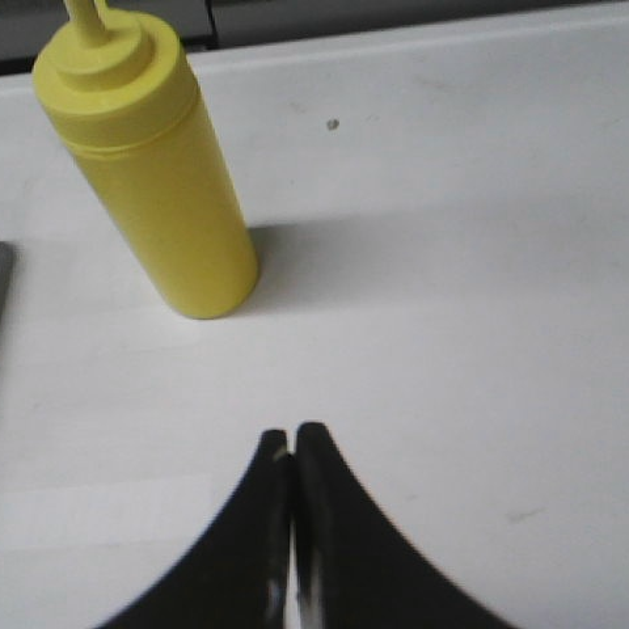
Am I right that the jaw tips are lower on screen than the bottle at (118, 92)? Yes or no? Yes
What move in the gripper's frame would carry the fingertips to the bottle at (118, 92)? 0.069 meters left; 0.058 meters up; 0.154 meters forward
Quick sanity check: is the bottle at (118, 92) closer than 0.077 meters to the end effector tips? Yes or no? No
